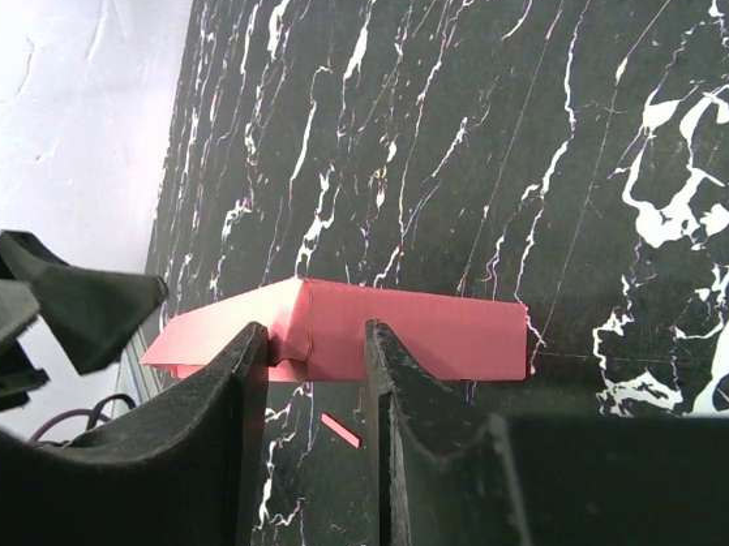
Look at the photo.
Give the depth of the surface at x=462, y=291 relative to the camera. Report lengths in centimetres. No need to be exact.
Approx. 21 centimetres.
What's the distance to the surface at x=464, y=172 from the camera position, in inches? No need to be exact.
Approx. 9 inches.
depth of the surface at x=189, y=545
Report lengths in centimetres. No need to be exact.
Approx. 6 centimetres.
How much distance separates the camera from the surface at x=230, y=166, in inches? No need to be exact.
Approx. 17 inches.
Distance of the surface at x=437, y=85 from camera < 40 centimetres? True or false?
True.
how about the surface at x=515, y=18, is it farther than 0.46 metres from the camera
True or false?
False.
